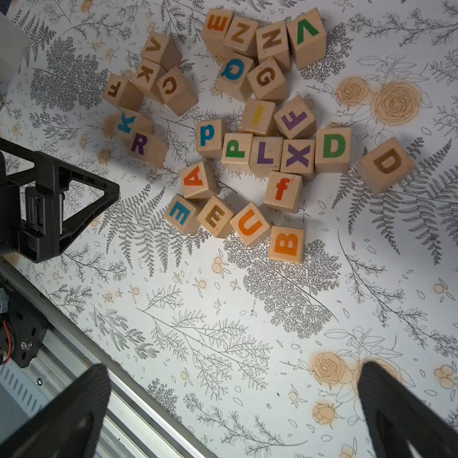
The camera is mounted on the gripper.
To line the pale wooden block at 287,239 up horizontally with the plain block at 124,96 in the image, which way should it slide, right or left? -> left
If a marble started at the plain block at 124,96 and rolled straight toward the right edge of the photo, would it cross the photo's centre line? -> yes
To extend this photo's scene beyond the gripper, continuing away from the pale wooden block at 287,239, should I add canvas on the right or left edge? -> left
